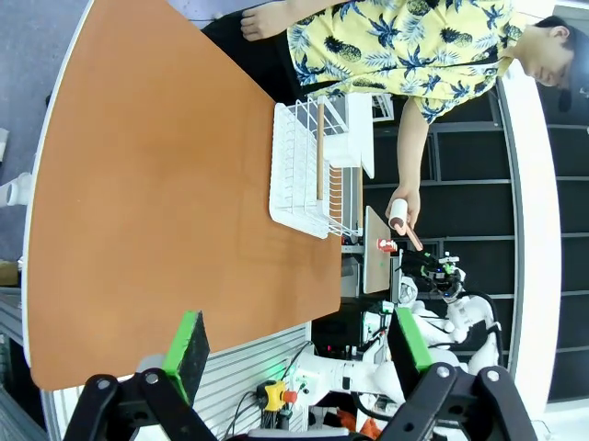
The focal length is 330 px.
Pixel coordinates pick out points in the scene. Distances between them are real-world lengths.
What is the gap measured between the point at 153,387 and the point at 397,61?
0.895 m

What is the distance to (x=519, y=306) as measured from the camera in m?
2.811

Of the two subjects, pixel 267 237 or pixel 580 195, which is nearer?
pixel 267 237

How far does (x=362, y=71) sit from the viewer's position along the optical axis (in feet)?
2.727

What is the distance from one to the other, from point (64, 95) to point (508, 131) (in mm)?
3932

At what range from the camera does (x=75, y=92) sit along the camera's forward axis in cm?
32.4

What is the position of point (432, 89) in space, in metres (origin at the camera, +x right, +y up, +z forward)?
(0.394, 0.390, 0.846)

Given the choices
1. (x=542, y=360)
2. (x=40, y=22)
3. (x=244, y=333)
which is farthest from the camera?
(x=542, y=360)

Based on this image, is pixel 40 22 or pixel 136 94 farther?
pixel 40 22

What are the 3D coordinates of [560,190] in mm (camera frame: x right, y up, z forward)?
(2812, 369, 2723)

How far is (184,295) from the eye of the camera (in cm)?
50.4

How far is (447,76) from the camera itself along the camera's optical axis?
79.8 centimetres

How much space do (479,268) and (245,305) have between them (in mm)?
3191

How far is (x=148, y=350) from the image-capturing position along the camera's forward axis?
1.396 ft

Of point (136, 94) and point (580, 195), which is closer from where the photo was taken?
point (136, 94)

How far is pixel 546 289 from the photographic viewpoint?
8.801 feet

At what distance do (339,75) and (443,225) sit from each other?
2865mm

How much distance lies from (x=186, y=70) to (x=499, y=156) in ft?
11.767

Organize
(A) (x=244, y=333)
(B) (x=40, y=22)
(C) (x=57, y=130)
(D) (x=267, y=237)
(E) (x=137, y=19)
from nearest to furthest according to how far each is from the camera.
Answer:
(C) (x=57, y=130)
(E) (x=137, y=19)
(A) (x=244, y=333)
(D) (x=267, y=237)
(B) (x=40, y=22)

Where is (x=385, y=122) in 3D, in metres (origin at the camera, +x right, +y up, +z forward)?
(1.036, 1.174, 3.592)

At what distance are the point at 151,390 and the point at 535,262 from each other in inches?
144.75

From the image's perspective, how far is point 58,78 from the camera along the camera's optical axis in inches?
12.05

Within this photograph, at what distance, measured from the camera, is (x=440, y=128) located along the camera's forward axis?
3394mm
